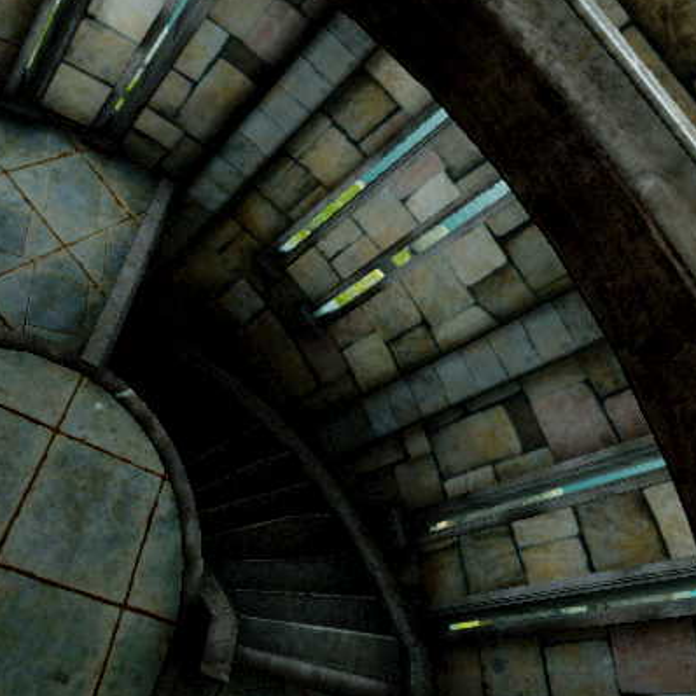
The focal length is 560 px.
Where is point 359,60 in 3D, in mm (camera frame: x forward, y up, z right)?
(4974, 2729, 103)

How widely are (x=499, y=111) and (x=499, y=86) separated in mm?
108

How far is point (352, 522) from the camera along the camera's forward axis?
7016 mm

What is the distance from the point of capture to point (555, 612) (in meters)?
17.5

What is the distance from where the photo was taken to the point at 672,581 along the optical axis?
15.9 feet

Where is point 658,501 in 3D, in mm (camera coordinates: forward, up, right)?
(4966, -1168, 2459)

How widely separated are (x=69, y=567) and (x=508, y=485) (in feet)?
13.0

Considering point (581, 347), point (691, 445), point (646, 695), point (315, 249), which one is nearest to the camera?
point (691, 445)

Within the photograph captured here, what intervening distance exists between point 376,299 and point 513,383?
1.76 m

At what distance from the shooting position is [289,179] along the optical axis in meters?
6.18

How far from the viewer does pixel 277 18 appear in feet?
15.9

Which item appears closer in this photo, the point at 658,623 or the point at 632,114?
the point at 632,114

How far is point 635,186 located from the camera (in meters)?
2.35

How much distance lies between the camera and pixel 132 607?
14.6 feet

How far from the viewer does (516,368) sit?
5.75m

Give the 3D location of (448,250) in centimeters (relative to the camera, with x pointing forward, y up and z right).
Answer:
(595, 107, 104)

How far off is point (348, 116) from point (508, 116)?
341cm

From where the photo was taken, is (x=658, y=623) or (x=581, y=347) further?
(x=581, y=347)

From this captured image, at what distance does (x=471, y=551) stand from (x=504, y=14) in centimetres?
518

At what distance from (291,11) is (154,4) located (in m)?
1.27

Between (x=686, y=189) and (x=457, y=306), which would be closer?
(x=686, y=189)

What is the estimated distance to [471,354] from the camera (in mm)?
6037

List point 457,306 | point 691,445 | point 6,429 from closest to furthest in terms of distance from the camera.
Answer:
point 691,445 < point 6,429 < point 457,306
